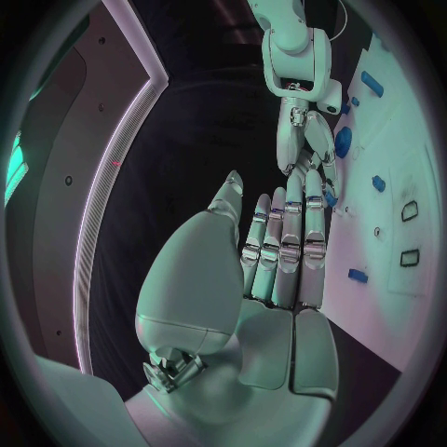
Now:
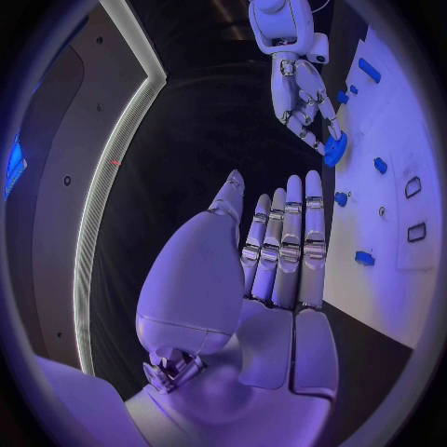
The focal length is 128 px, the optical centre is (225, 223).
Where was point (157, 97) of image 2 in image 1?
[159, 98]
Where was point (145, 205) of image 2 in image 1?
[145, 207]
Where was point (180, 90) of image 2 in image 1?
[181, 92]
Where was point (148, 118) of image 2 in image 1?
[149, 120]
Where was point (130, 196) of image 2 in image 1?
[131, 198]
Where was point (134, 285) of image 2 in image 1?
[133, 286]
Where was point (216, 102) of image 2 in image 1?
[217, 106]
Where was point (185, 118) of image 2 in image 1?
[186, 121]
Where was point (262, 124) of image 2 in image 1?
[262, 129]
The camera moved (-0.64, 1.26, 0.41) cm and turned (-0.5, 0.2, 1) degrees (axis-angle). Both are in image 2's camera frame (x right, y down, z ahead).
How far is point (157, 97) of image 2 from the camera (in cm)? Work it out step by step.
In image 1: (159, 98)
Lens distortion: too large to triangulate
Depth: about 97.3 cm
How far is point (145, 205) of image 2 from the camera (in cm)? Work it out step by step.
In image 1: (145, 207)
Lens distortion: too large to triangulate
Depth: about 71.3 cm
